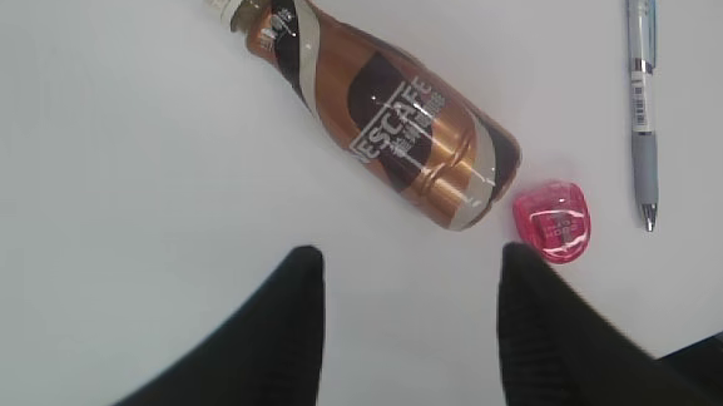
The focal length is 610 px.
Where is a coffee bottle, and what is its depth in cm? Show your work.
Pixel: (389, 110)
Edges: (324, 127), (389, 45)
Span in pixels = √((389 - 324)² + (127 - 45)²) = 105 px
Physical span ≈ 4.9 cm
Depth = focal length · physical span / span in pixels = 610 · 4.9 / 105 = 28.5 cm
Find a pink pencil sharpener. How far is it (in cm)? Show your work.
Pixel: (553, 216)
Edges: (542, 187), (567, 262)
Span in pixels = √((567 - 542)² + (262 - 187)²) = 79 px
Physical span ≈ 4.1 cm
Depth = focal length · physical span / span in pixels = 610 · 4.1 / 79 = 31.7 cm
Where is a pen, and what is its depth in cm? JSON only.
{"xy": [642, 9], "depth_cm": 33.7}
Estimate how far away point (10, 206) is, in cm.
31.0
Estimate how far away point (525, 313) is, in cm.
9.8
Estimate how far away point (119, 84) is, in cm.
31.5
